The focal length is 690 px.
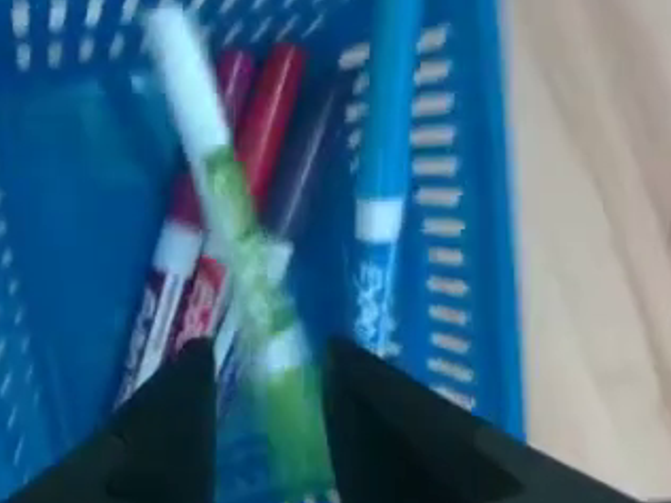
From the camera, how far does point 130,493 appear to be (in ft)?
0.190

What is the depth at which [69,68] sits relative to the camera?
6.27 inches

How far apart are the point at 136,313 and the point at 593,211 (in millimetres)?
151

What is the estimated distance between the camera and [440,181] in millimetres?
167

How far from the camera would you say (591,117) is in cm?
23.5

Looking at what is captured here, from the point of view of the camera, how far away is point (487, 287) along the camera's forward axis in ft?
0.536

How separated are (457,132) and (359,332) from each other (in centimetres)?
5.5

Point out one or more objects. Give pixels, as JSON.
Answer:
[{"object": "green-and-white marker", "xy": [241, 238]}]

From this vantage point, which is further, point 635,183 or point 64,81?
point 635,183

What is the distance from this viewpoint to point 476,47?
0.149m

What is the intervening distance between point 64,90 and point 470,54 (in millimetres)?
95

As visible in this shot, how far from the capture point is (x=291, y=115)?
17.8 cm

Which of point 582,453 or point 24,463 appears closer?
point 24,463

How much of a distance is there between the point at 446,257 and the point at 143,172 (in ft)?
0.257

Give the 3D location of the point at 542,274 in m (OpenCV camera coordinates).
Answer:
(0.064, 0.007, 0.236)

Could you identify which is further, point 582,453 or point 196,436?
point 582,453

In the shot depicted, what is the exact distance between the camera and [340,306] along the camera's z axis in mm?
195

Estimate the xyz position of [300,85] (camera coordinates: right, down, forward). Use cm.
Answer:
(-1.0, -4.2, 17.8)
